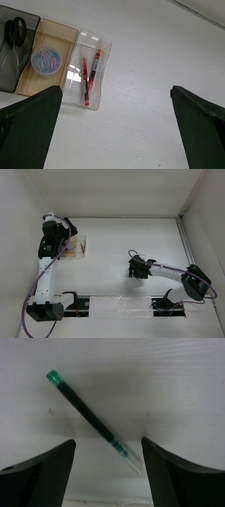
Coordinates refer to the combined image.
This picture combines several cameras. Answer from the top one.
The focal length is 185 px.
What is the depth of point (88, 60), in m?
0.460
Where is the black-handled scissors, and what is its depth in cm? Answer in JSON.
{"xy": [14, 31], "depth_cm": 38.0}
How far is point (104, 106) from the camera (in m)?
0.449
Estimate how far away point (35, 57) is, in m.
0.367
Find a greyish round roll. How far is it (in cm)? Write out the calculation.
Location: (47, 59)
Opposite edges: (33, 67), (59, 53)
Span in the image = sqrt((59 - 33)^2 + (67 - 53)^2) = 30 px
Physical span ≈ 5.7 cm
Depth = focal length * physical span / span in the image = 185 * 5.7 / 30 = 35.1 cm
